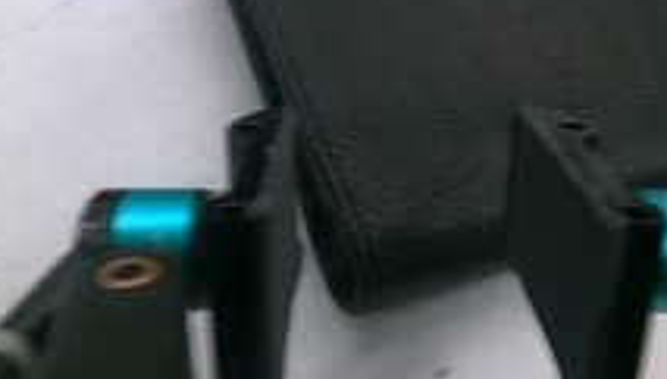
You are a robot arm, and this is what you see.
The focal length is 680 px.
Taking the point at <17, 286> as the reference, the flat black leather wallet at <593, 45> is farther away by 3.6 cm.
From the lens, the point at <471, 142> is about 13.1 cm away.
For the point at <20, 4> versus the point at <646, 302>, the deeper object is the point at <20, 4>.
Comparing the point at <227, 230> with the point at <427, 249>, the nearer to the camera is the point at <227, 230>.
The point at <70, 64> sits 14.7 cm from the camera.
